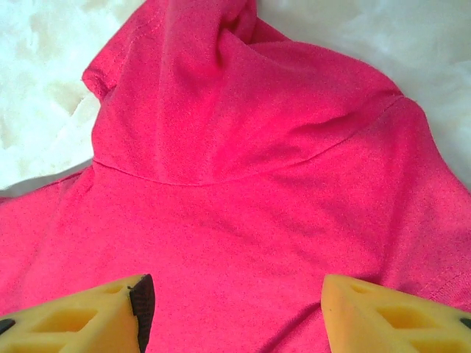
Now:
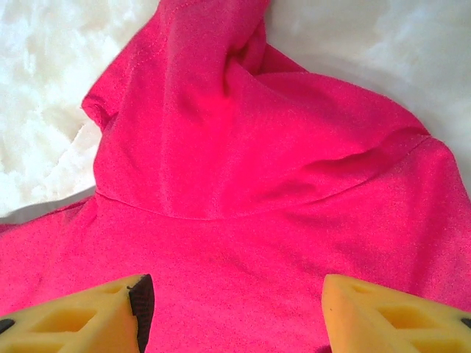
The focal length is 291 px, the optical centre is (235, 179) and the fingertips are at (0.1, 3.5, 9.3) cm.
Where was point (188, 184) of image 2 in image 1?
[181, 150]
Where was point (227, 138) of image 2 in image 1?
[219, 103]
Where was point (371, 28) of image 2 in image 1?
[351, 2]
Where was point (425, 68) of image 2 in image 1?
[400, 38]
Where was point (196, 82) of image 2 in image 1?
[191, 51]
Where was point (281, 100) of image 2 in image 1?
[269, 65]
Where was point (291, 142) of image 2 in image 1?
[279, 105]
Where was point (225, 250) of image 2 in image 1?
[216, 214]
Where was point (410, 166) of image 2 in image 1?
[385, 123]
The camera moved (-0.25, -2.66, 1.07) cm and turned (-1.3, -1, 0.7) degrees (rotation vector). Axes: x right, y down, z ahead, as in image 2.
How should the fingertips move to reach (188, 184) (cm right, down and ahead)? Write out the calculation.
In image 1: (181, 150)
Lens distortion: small
Corrected for the turn = (181, 150) rotated by (1.3, 1, -0.7) degrees = (186, 144)
Parallax in y = 144 - 184 = -40 px
Pixels from centre = 144 - 179 = -35 px
Depth = (focal length * move down - pixels from centre * move ahead) / parallax = (291 * (-2.66) - (-35) * 1.07) / (-40) = (-774.06 - (-37.45)) / (-40) = -736.61 / (-40) = 18.4 cm
Right of the camera = (x - centre x) * depth / focal length = (188 - 235) * 18.4 / 291 = -3.0 cm
Down from the camera = (y - centre y) * depth / focal length = (184 - 179) * 18.4 / 291 = 0.3 cm
From the fingertips = (right, down, depth) - fingertips = (-3.0, 0.3, 18.4) - (0.1, 3.5, 9.3) = (-3.1, -3.2, 9.1) cm
Would the fingertips close on that exact spot? no
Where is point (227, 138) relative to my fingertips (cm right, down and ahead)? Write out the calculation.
In image 1: (219, 103)
Lens distortion: small
Corrected for the turn = (219, 103) rotated by (1.3, 1, -0.7) degrees = (223, 96)
Parallax in y = 96 - 138 = -42 px
Pixels from centre = 96 - 179 = -83 px
Depth = (focal length * move down - pixels from centre * move ahead) / parallax = (291 * (-2.66) - (-83) * 1.07) / (-42) = (-774.06 - (-88.81)) / (-42) = -685.25 / (-42) = 16.3 cm
Right of the camera = (x - centre x) * depth / focal length = (227 - 235) * 16.3 / 291 = -0.4 cm
Down from the camera = (y - centre y) * depth / focal length = (138 - 179) * 16.3 / 291 = -2.3 cm
From the fingertips = (right, down, depth) - fingertips = (-0.4, -2.3, 16.3) - (0.1, 3.5, 9.3) = (-0.5, -5.8, 7.0) cm
Would the fingertips close on that exact spot? no
